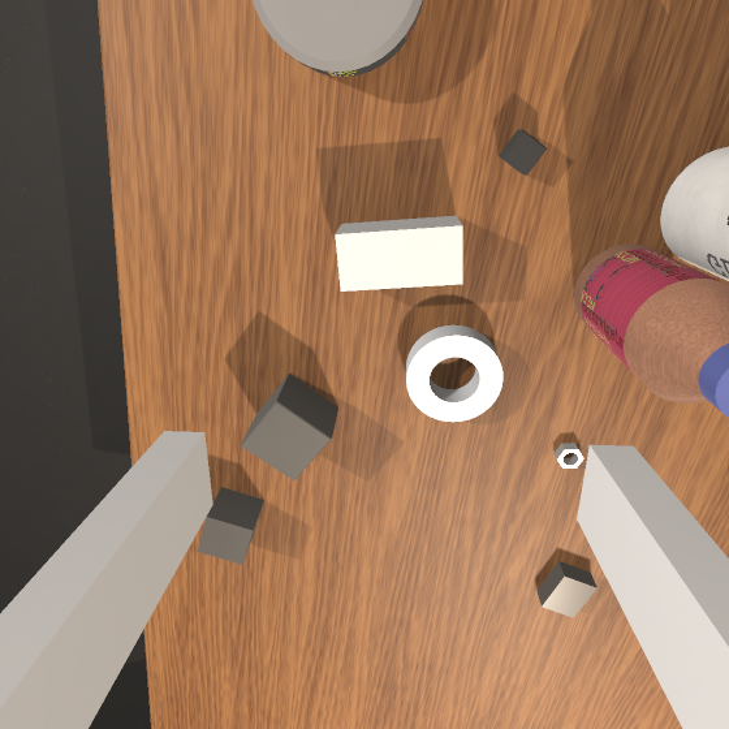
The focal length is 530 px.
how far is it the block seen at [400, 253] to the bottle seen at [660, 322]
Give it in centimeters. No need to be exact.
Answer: About 13 cm.
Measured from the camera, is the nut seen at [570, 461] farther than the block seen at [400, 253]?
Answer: Yes.
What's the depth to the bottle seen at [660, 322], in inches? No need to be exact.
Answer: About 9 in.
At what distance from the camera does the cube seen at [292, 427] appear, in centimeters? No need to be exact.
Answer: About 33 cm.
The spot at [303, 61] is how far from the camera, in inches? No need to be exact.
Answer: About 10 in.
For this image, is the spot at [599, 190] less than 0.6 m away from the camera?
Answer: Yes.
